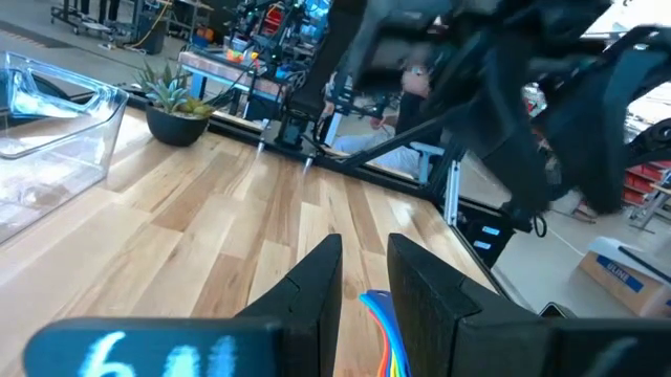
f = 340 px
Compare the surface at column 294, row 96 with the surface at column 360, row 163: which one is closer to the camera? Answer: the surface at column 294, row 96
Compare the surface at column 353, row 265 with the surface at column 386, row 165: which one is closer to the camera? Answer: the surface at column 353, row 265
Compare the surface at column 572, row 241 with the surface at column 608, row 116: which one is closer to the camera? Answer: the surface at column 608, row 116
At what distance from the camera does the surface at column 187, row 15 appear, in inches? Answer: about 157.2in
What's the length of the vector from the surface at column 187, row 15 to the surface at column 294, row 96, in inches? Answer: about 165.2in
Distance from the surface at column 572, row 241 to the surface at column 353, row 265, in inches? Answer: about 168.8in
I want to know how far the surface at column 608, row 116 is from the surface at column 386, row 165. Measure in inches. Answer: about 28.7in
